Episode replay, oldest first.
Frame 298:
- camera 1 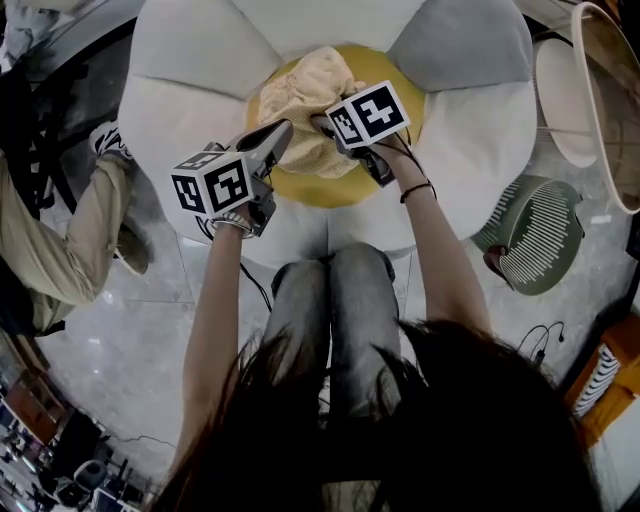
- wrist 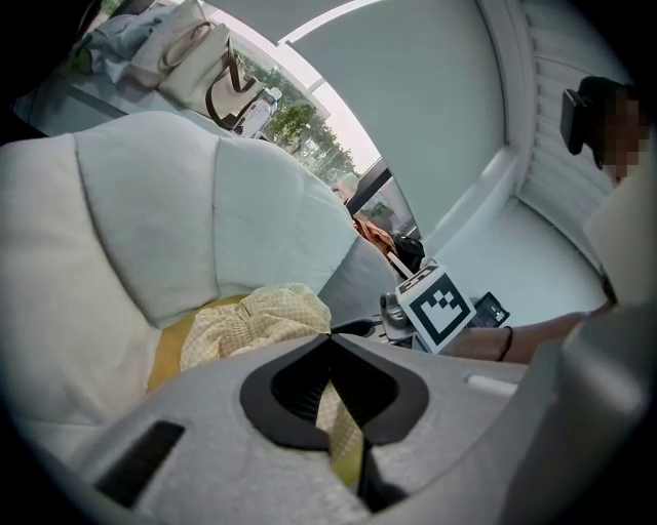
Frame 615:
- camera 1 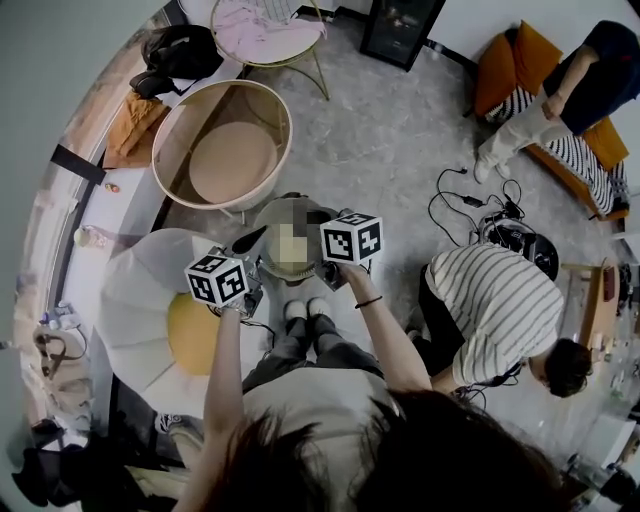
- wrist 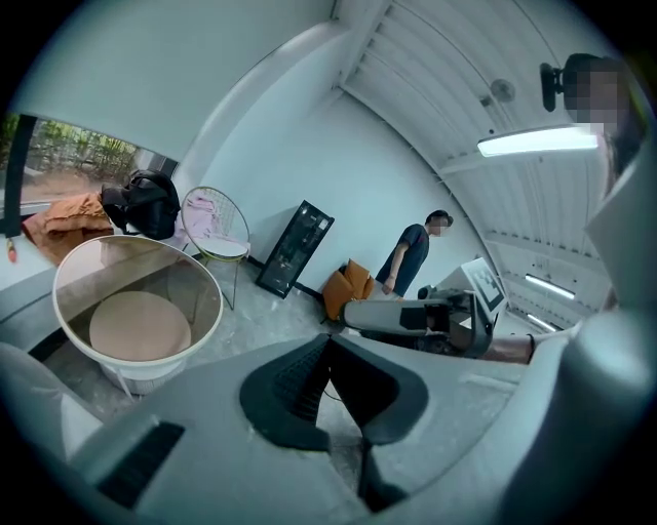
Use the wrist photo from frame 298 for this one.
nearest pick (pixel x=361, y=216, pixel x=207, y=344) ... Pixel x=207, y=344.
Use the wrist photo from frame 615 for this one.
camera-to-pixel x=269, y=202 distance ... 181.0 cm.
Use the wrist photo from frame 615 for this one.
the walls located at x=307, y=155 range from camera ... 174.6 cm.
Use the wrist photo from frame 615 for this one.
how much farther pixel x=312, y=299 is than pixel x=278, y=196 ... 35.2 cm.
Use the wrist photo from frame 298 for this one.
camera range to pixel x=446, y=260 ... 149.2 cm.
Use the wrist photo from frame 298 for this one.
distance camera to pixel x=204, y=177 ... 19.9 cm.
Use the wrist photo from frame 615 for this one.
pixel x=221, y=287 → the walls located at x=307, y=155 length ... 180.3 cm.
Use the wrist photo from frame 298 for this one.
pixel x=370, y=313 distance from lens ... 41.2 cm.
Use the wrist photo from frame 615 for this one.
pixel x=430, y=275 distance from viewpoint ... 258.3 cm.
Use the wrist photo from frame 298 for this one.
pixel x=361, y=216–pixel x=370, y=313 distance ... 105.1 cm.
